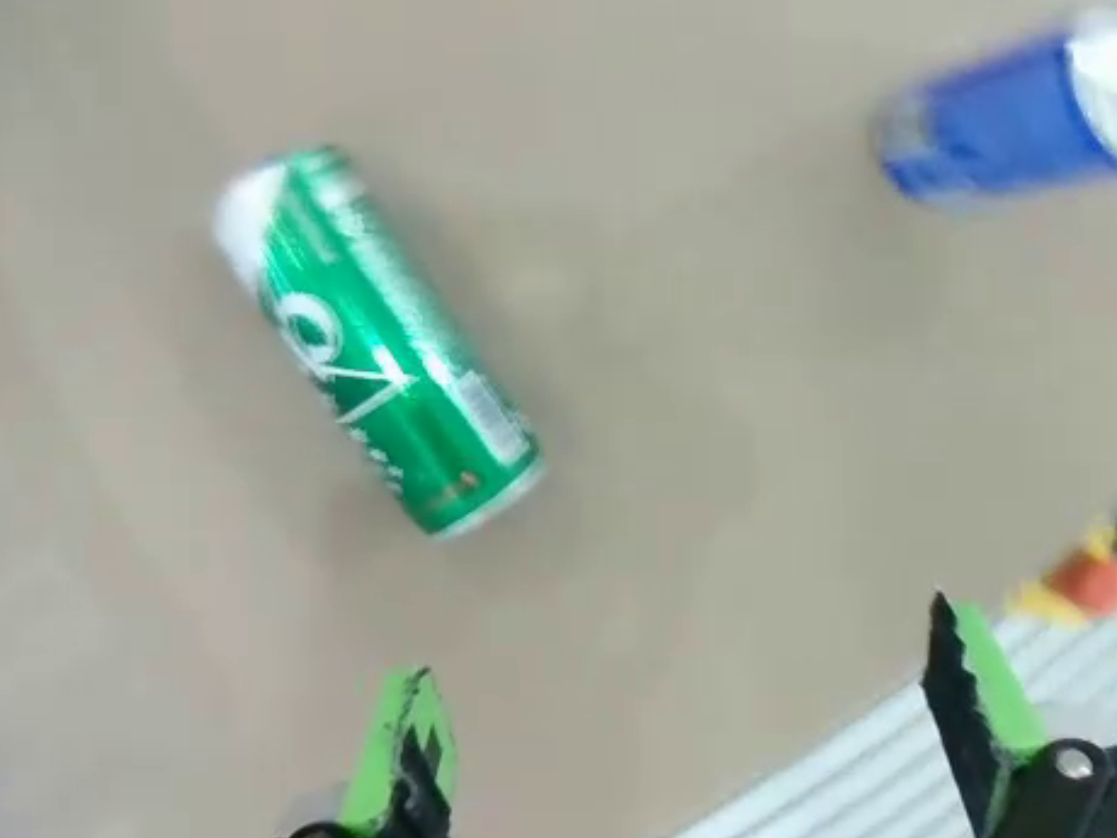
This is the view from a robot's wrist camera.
**Can you tell whether the green can at (304,239) is broader than 2 cm?**
Yes

**Please report the distance between the lens and the blue can at (1086,100).**
22.3 cm

